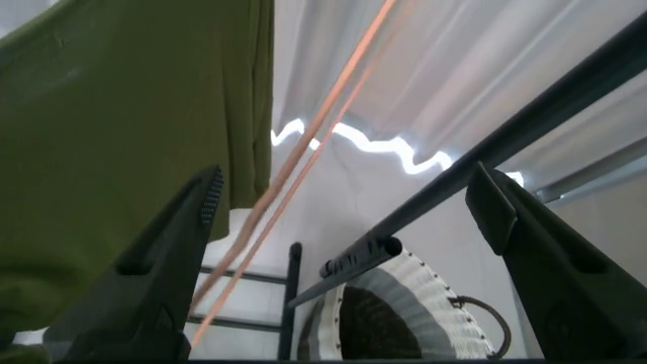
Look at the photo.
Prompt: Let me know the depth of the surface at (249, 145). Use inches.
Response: 19.7

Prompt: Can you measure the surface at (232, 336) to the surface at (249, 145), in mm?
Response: 733

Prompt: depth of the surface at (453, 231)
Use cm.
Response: 137.3

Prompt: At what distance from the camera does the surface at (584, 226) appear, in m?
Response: 1.143

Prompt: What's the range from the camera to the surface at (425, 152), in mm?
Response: 1392

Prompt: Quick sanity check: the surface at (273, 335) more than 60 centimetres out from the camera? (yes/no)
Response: Yes

